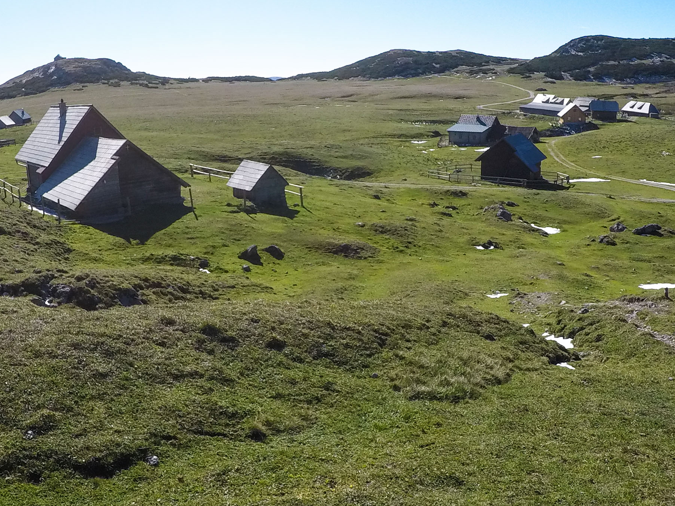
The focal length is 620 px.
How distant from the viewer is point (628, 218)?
68.5m

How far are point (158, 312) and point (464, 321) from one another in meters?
14.9

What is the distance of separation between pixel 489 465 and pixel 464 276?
29.4 metres

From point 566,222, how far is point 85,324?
57.1 m

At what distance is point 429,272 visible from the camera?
153 feet

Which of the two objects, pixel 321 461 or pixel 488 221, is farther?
pixel 488 221

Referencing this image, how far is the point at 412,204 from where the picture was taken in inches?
2815

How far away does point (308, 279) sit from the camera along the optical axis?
4276cm

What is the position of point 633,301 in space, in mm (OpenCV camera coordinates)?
(17368, 2832, 36575)

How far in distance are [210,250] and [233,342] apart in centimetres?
2324

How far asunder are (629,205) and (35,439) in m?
73.9

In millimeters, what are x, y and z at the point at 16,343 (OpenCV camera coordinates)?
(-10756, 3054, 20863)

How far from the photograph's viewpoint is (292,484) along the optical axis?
1628cm

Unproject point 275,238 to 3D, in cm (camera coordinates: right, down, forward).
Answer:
(-498, -114, 5018)

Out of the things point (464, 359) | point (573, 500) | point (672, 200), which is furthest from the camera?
point (672, 200)

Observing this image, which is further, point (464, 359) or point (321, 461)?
point (464, 359)

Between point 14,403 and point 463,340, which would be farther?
point 463,340

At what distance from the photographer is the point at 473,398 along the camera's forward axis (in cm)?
2333

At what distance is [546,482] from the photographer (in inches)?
663

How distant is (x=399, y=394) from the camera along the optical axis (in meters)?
22.8

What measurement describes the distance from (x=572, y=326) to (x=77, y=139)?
4549 cm

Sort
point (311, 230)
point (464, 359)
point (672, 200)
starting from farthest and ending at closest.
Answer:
point (672, 200)
point (311, 230)
point (464, 359)

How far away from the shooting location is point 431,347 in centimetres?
2780
